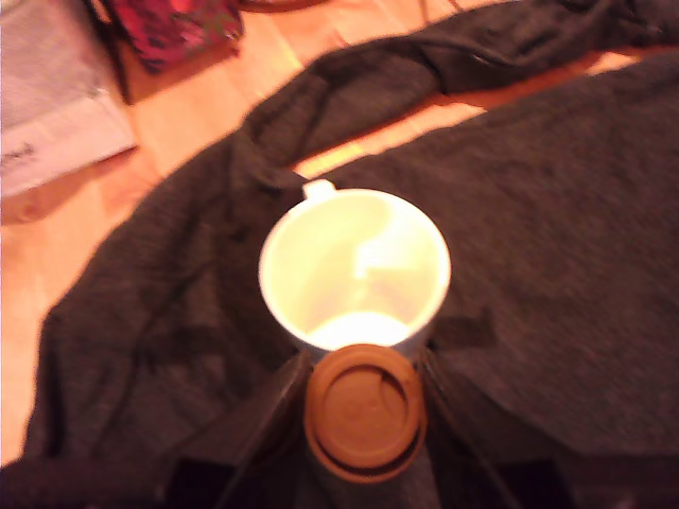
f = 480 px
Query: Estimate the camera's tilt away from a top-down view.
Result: 32 degrees
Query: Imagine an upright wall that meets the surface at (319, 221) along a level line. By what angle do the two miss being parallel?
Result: 14 degrees
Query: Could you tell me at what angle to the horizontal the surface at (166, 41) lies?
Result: 88 degrees
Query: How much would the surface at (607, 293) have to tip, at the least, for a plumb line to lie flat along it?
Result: 90 degrees
